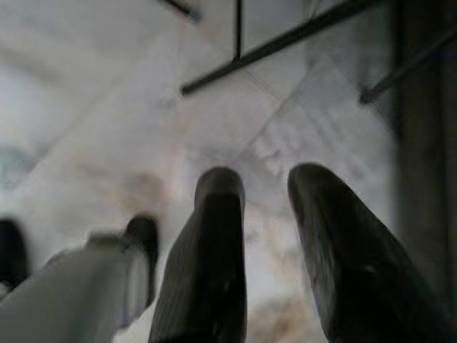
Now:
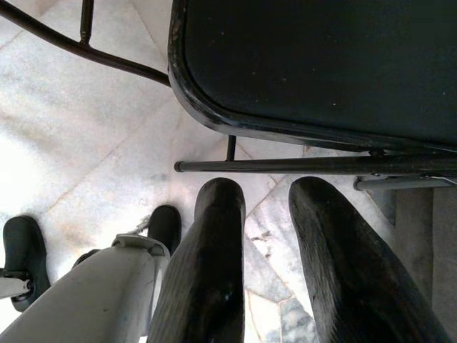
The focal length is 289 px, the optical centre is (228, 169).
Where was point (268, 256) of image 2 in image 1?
[279, 175]
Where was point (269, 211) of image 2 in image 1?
[278, 131]
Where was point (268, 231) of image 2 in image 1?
[278, 151]
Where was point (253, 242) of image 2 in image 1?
[264, 162]
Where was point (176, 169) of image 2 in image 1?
[181, 92]
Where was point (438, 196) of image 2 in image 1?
[446, 76]
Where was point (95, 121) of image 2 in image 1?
[97, 50]
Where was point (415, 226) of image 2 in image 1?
[423, 121]
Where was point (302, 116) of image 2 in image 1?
out of view
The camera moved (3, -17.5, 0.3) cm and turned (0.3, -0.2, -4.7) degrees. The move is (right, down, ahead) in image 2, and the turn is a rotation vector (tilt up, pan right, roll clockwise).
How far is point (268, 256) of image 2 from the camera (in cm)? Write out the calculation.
Match in image 1: (279, 175)
Lens distortion: small
Without the rotation = (279, 175) rotated by (-0.3, 0.2, 4.7) degrees = (279, 181)
Shift in y = 181 - 256 = -75 px
Pixels from centre = 181 - 169 = 12 px
Depth = (focal length × move down - pixels from centre × move ahead) / shift = (289 × (-17.5) - 12 × 0.3) / (-75) = (-5057.5 - 3.6) / (-75) = -5061.1 / (-75) = 67.5 cm
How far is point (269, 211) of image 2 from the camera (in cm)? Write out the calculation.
Match in image 1: (278, 131)
Lens distortion: small
Without the rotation = (278, 131) rotated by (-0.3, 0.2, 4.7) degrees = (282, 137)
Shift in y = 137 - 211 = -74 px
Pixels from centre = 137 - 169 = -32 px
Depth = (focal length × move down - pixels from centre × move ahead) / shift = (289 × (-17.5) - (-32) × 0.3) / (-74) = (-5057.5 - (-9.6)) / (-74) = -5047.9 / (-74) = 68.2 cm
